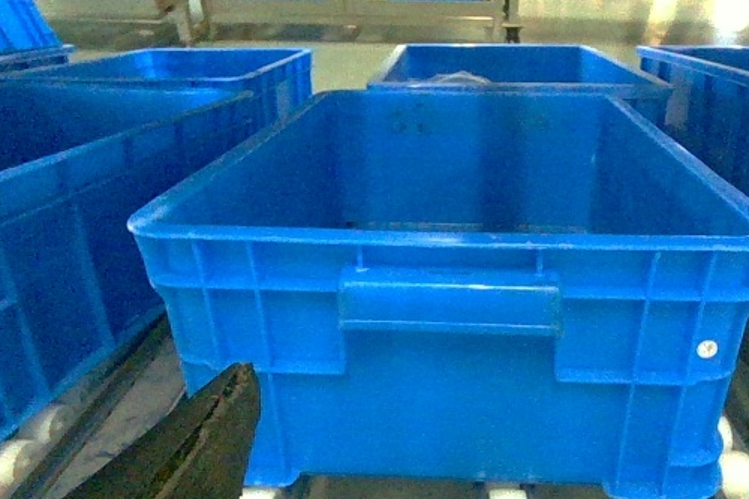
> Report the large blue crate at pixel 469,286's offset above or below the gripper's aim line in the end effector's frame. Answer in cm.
7.9 centimeters down
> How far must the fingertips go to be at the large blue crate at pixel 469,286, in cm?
16.8 centimeters
